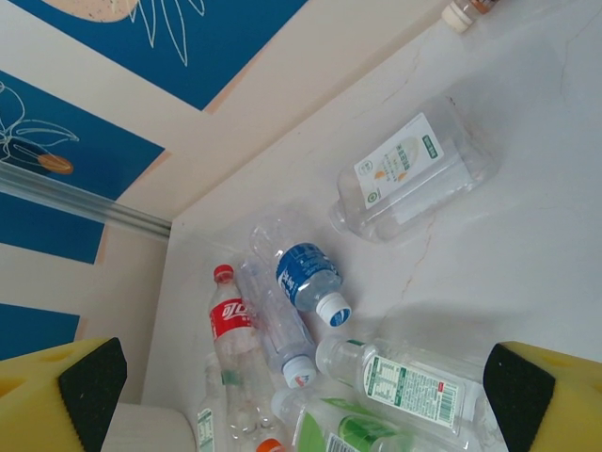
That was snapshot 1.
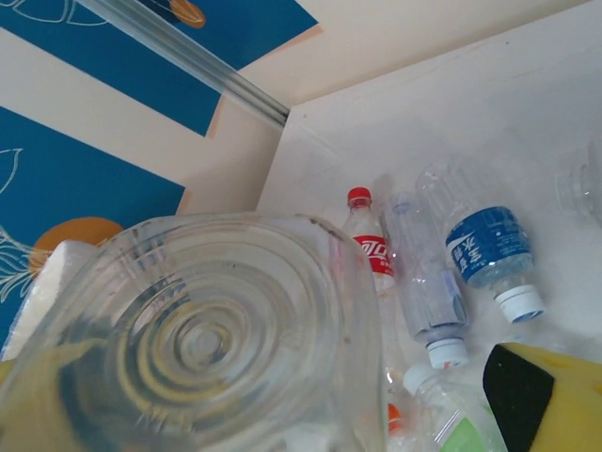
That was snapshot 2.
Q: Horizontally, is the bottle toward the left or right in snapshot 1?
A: right
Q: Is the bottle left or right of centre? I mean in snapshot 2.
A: right
